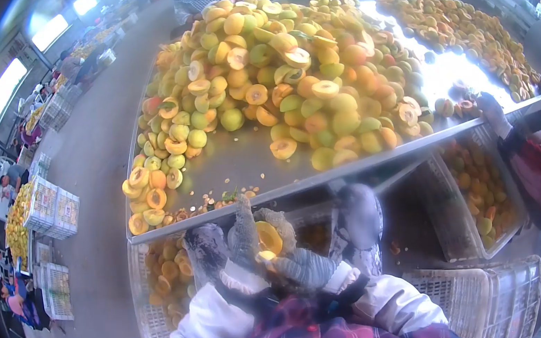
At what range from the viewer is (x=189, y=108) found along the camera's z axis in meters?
0.568

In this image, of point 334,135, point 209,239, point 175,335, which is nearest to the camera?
point 175,335

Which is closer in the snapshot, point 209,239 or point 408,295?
point 408,295

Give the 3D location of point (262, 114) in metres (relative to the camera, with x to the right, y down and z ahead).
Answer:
(-0.021, -0.140, 0.539)

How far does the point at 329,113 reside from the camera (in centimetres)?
47.0

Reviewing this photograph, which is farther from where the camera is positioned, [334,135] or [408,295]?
[334,135]

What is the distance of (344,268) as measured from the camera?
0.305 metres

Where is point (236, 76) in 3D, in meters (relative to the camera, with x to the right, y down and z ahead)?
(-0.094, -0.247, 0.530)

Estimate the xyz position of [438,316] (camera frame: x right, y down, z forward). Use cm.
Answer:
(25.2, 22.8, 19.1)

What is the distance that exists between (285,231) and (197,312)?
19.5cm

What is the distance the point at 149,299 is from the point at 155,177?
0.511 meters

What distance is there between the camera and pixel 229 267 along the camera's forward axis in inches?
12.02

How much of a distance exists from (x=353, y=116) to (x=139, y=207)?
0.613 metres

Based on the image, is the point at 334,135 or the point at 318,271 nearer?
the point at 318,271

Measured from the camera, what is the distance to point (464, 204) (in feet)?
1.533

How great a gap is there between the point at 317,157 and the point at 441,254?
74.1 centimetres

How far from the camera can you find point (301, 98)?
51.1 centimetres

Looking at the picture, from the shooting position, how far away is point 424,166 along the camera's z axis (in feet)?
2.191

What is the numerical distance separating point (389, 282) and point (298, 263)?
152 mm

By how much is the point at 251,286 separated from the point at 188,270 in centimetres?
47.4

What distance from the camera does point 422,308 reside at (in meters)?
0.217

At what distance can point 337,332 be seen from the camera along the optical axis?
0.750ft

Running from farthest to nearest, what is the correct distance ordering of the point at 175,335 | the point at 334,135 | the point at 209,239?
the point at 209,239 → the point at 334,135 → the point at 175,335
